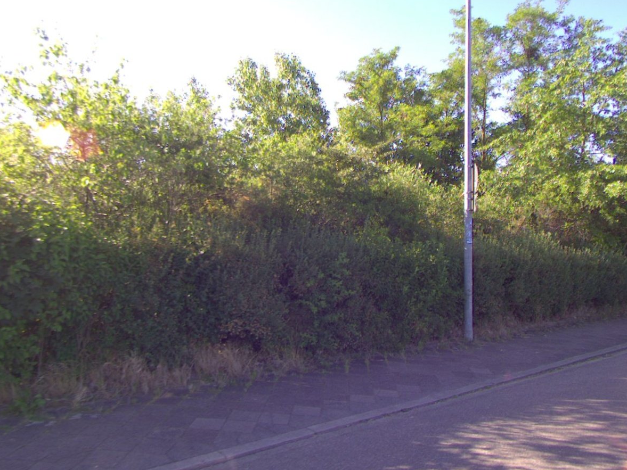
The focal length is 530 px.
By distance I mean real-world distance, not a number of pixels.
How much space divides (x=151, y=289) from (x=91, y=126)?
6.14 ft

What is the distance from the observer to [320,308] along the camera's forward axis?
25.6 ft

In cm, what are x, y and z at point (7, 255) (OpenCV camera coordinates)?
(-300, 20, 509)

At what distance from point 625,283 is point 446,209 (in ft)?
26.2

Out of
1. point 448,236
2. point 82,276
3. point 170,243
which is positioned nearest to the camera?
point 82,276

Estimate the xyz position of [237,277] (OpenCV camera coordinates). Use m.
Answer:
(-0.98, 0.53, 6.76)

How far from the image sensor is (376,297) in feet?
28.0

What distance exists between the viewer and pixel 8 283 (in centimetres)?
505

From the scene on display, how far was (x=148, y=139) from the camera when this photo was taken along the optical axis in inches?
294

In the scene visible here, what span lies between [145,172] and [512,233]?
10.1 meters

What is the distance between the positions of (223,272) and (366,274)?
2553mm

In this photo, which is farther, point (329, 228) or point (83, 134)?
point (329, 228)

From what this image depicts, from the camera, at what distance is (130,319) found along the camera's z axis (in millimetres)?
6016

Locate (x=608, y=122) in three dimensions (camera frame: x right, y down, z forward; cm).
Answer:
(1010, -371, 1862)

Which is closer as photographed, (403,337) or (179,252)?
(179,252)

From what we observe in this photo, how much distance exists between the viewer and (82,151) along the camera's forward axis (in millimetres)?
6494

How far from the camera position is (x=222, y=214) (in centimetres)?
829

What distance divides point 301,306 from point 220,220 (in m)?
1.84

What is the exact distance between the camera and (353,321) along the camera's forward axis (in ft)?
27.2

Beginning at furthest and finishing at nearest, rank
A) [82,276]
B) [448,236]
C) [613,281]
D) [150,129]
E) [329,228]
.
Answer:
1. [613,281]
2. [448,236]
3. [329,228]
4. [150,129]
5. [82,276]

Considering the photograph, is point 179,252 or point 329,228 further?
point 329,228

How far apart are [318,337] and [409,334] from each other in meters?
2.26

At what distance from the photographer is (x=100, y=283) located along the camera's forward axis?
19.1 ft
